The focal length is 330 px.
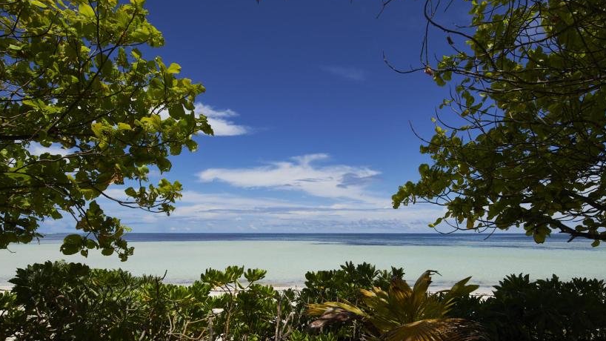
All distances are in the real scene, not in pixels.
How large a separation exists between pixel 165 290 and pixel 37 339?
4.46 ft

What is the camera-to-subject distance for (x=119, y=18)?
2292mm

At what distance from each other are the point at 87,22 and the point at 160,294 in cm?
295

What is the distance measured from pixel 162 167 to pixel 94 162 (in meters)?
0.68

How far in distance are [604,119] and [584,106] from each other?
0.71 ft

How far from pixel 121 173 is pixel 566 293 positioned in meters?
5.13

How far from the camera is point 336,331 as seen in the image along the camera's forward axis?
3987mm

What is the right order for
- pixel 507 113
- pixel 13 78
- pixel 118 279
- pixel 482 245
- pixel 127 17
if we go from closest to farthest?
pixel 127 17 < pixel 13 78 < pixel 507 113 < pixel 118 279 < pixel 482 245

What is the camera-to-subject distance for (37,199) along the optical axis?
8.72ft

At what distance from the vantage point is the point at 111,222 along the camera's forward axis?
2.92 metres

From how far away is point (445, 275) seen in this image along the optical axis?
16.2 m

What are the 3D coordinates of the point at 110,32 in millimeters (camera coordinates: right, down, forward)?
(-1387, -992, 2392)

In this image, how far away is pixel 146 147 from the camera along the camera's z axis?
2.56m

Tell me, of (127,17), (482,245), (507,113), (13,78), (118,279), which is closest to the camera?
(127,17)

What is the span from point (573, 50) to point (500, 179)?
136 cm

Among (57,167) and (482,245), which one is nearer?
(57,167)

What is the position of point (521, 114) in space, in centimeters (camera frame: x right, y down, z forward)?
(231, -59, 337)

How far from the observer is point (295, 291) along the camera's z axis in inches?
188

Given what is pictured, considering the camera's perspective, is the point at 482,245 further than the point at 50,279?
Yes

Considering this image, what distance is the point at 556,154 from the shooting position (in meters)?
3.20

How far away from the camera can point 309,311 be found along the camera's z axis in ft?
10.9

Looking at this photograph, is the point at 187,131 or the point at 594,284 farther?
the point at 594,284

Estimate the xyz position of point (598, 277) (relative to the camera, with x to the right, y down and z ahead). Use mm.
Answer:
(14646, 5302, 15748)
